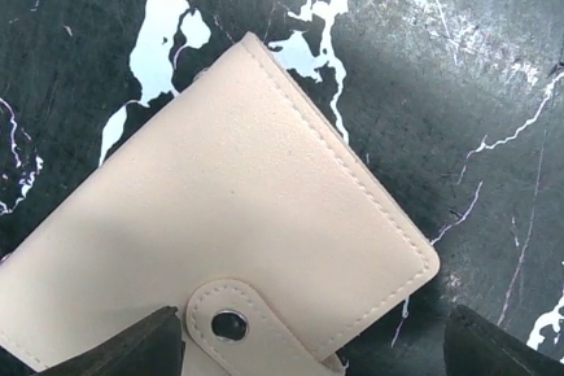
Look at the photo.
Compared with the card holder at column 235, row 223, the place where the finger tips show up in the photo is lower.
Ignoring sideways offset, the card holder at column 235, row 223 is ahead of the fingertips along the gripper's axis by 1.1 cm.
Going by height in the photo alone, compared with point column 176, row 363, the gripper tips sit higher.
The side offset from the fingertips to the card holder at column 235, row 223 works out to 1.8 cm left.
